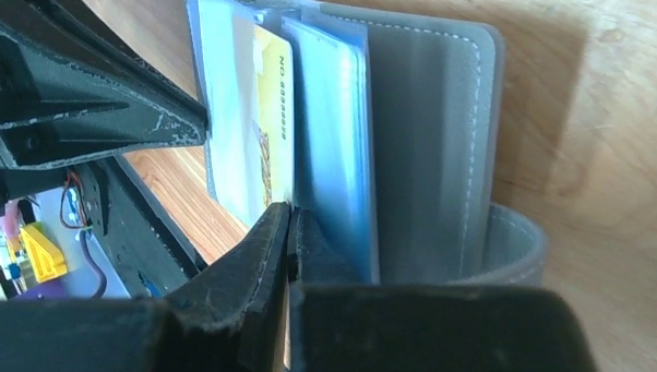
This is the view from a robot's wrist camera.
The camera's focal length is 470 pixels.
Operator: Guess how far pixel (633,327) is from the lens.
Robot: The camera is separated from pixel (633,327) by 4.2 in.
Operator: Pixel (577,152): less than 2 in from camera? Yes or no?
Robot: No
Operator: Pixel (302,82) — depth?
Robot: In camera coordinates, pixel (302,82) has a depth of 4.9 in.
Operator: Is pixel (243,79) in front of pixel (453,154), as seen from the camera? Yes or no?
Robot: No
